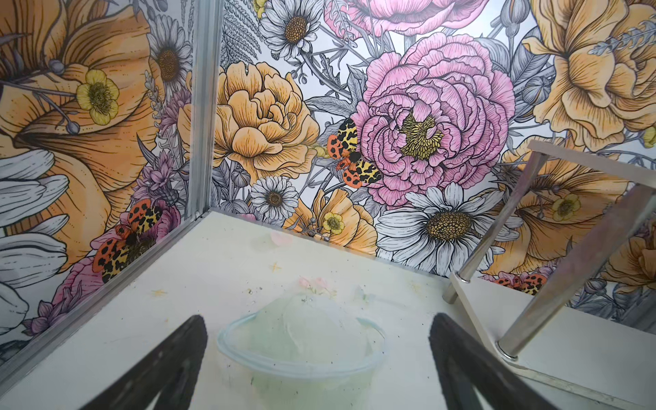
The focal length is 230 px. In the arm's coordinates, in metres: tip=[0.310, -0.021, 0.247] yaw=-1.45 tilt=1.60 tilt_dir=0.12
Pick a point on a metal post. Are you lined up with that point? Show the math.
Metal post: pixel (593, 252)
Going straight down, the gripper lands: below the image
Gap right in the image ≈ 0.343 m
Gap up in the image ≈ 0.159 m
Image right, in the arm's axes = (cos(yaw), sin(yaw)) = (cos(-1.45), sin(-1.45)) = (0.121, -0.993)
Image up, in the arm's axes = (-sin(yaw), cos(yaw)) = (0.993, 0.121)
Move = gap right · image right + gap up · image up = 0.343 · (0.121, -0.993) + 0.159 · (0.993, 0.121) = (0.199, -0.321) m
Target = tip + move = (0.310, -0.021) + (0.199, -0.321) = (0.509, -0.342) m
Length of the move = √(0.199² + (-0.321)²) = 0.378 m
Lined up (within 0.02 m)? 0.378 ≥ 0.02, so no
